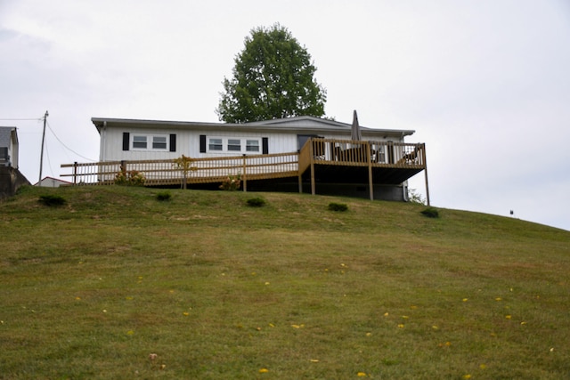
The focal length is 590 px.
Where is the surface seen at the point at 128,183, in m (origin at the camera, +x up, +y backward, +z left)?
(0.24, -22.11, 5.89)

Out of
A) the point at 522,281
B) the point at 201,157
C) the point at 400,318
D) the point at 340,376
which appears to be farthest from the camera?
the point at 201,157

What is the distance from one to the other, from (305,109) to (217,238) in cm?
2753

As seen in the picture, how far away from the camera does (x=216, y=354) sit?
633 cm

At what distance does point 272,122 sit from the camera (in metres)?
27.3

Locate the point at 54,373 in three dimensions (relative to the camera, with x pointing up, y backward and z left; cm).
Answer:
(-181, -578, 227)

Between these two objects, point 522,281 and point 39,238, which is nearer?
point 522,281

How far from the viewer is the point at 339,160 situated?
23.0m

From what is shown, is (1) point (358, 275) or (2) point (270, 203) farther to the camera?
(2) point (270, 203)

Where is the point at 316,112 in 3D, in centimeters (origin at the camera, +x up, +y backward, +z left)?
(536, -4059, -219)

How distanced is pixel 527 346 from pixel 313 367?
2657 mm

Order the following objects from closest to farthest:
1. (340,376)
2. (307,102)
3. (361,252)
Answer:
(340,376)
(361,252)
(307,102)

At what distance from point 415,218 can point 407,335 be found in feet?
41.5

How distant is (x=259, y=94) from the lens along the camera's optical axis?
136ft

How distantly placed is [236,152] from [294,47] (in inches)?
781

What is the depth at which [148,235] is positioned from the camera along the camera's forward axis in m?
14.6

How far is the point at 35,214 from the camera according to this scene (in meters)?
16.8

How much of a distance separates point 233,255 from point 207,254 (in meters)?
0.57

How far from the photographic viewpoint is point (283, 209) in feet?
63.1

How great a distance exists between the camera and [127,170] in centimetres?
2388

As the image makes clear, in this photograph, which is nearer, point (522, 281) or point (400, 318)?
point (400, 318)

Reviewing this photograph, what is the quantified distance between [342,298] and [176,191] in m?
12.7

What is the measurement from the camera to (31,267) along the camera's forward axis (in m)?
11.5
